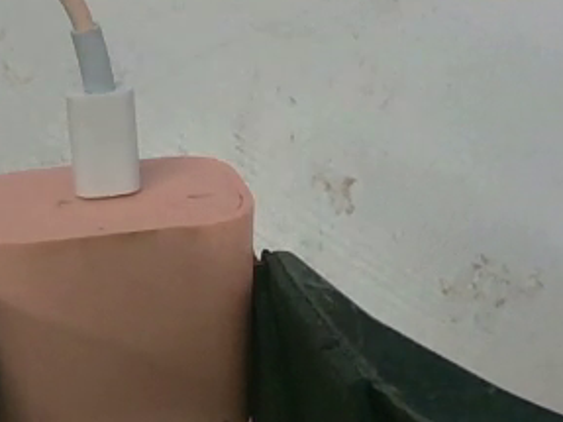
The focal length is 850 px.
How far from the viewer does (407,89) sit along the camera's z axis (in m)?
0.37

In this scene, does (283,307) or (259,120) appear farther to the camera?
(259,120)

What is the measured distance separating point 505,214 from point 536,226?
0.01m

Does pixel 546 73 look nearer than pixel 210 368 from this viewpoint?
No

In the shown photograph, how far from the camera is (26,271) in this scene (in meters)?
0.12

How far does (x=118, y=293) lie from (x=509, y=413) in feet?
0.19

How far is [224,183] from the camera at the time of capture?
0.432 feet

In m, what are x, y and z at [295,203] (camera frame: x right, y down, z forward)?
(0.004, -0.004, 0.362)

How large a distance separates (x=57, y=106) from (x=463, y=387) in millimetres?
315

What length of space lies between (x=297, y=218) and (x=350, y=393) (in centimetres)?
27.5

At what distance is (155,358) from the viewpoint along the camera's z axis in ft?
0.41

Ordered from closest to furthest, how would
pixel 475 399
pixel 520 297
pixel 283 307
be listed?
pixel 475 399 < pixel 283 307 < pixel 520 297

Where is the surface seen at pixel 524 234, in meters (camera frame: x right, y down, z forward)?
(0.093, 0.009, 0.356)

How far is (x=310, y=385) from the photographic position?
0.321 feet

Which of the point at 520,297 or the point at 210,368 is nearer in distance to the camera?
the point at 210,368

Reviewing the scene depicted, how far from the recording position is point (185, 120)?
14.61 inches

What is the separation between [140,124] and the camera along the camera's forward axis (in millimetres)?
371

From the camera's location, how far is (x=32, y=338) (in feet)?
0.39

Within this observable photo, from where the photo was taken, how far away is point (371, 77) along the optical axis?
1.223ft

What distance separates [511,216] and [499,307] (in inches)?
1.43

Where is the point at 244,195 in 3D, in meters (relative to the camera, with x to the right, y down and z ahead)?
(-0.006, -0.002, 0.129)

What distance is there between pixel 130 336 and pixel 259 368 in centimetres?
2.0

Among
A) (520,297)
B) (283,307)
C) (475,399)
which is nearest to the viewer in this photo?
(475,399)
